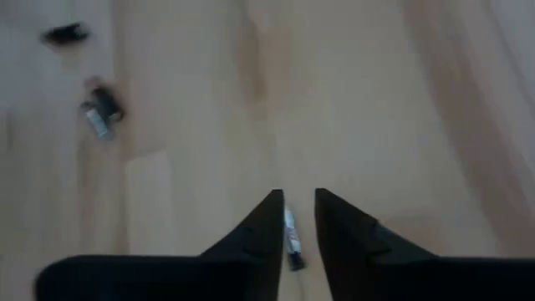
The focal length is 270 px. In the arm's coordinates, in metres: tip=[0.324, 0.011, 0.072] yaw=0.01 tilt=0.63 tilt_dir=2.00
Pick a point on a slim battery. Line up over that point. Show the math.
Slim battery: pixel (291, 238)
Where the gripper would land: (318, 203)
Error right in the picture ~ -0.019 m
Error up in the picture ~ -0.024 m
Picture right, in the arm's axes = (cos(yaw), sin(yaw)) = (cos(0.01), sin(0.01)) = (1.000, 0.010)
Picture up, in the arm's axes = (-sin(yaw), cos(yaw)) = (-0.010, 1.000)
Move = error right * picture right + error up * picture up = -0.019 * (1.000, 0.010) + (-0.024) * (-0.010, 1.000) = (-0.019, -0.024) m
Goal = tip + move = (0.324, 0.011) + (-0.019, -0.024) = (0.305, -0.013) m
Distance to move = sqrt((-0.019)**2 + (-0.024)**2) = 0.031 m
Lined up before moving (within 0.02 m)? 0.031 >= 0.02, so no
